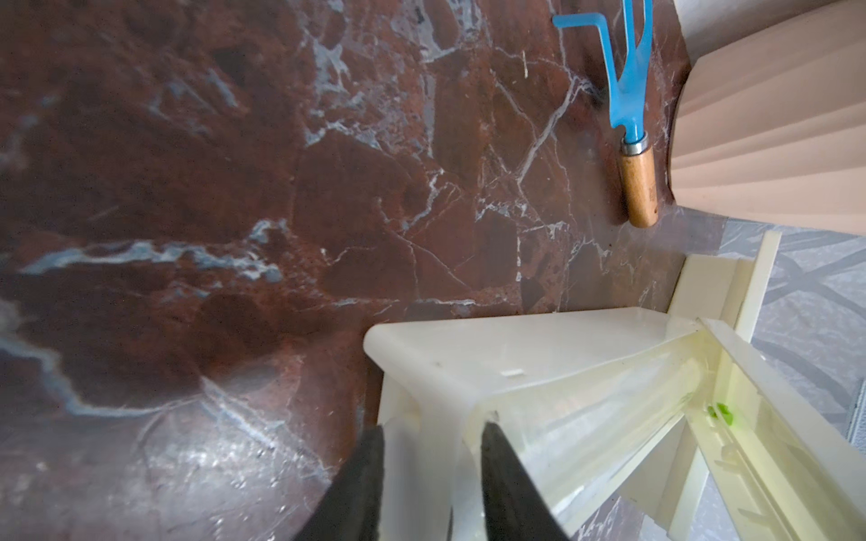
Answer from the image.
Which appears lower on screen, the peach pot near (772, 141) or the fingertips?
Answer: the fingertips
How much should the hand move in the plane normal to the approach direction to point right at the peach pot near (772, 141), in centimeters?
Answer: 28.8 to the right and 6.3 up
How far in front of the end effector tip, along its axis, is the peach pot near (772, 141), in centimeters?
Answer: 21.1
